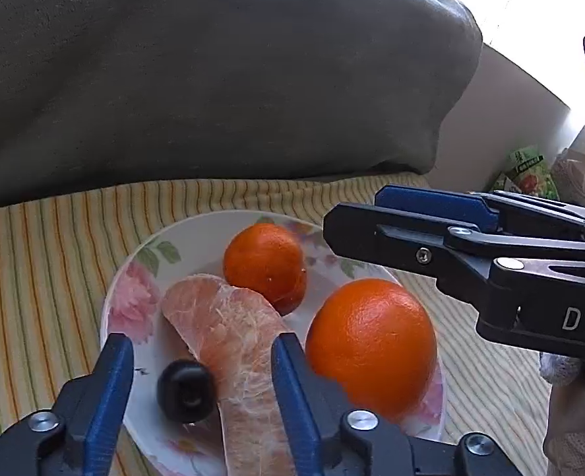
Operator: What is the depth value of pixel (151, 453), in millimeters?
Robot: around 121 millimeters
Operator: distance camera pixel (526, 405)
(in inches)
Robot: around 10.0 inches
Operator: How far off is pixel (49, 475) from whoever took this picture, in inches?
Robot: around 2.3 inches
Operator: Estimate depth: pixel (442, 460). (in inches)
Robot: around 2.8 inches
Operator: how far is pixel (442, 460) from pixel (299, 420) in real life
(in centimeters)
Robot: around 3.4 centimeters
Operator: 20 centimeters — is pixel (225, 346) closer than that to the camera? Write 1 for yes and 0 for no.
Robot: 1
